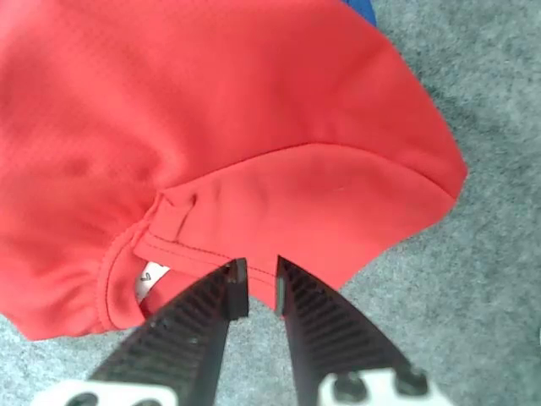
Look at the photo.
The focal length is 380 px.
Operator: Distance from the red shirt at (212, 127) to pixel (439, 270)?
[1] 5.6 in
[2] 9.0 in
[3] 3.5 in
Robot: [1]
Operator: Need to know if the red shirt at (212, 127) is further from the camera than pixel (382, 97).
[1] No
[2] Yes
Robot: [1]
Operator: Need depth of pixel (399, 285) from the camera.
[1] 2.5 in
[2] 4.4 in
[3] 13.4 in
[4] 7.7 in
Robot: [4]
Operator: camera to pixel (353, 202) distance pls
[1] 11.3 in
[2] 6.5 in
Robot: [2]
